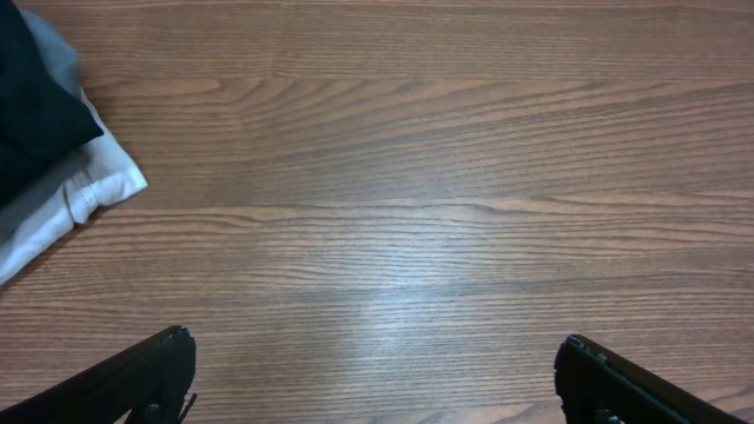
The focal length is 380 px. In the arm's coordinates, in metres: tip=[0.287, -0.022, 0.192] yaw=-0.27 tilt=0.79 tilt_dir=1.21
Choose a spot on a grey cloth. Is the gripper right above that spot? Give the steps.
Grey cloth: at (55, 51)
Spot straight below the gripper: (351, 344)
Gap right in the picture ≈ -0.212 m
Gap up in the picture ≈ 0.187 m
Picture right, in the arm's axes = (cos(yaw), sin(yaw)) = (cos(-0.27), sin(-0.27)) = (0.964, -0.267)
Picture up, in the arm's axes = (-sin(yaw), cos(yaw)) = (0.267, 0.964)
Move = gap right * picture right + gap up * picture up = -0.212 * (0.964, -0.267) + 0.187 * (0.267, 0.964) = (-0.154, 0.237) m
Target = tip + move = (0.287, -0.022) + (-0.154, 0.237) = (0.133, 0.215) m
Distance to move = sqrt((-0.154)^2 + 0.237^2) = 0.283 m
Lined up (within 0.02 m)? 0.283 >= 0.02, so no
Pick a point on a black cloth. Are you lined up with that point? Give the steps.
Black cloth: at (48, 124)
Spot straight below the gripper: (351, 344)
Gap right in the picture ≈ -0.180 m
Gap up in the picture ≈ 0.116 m
Picture right, in the arm's axes = (cos(yaw), sin(yaw)) = (cos(-0.27), sin(-0.27)) = (0.964, -0.267)
Picture up, in the arm's axes = (-sin(yaw), cos(yaw)) = (0.267, 0.964)
Move = gap right * picture right + gap up * picture up = -0.180 * (0.964, -0.267) + 0.116 * (0.267, 0.964) = (-0.143, 0.160) m
Target = tip + move = (0.287, -0.022) + (-0.143, 0.160) = (0.144, 0.138) m
Distance to move = sqrt((-0.143)^2 + 0.160^2) = 0.215 m
Lined up (within 0.02 m)? 0.215 >= 0.02, so no
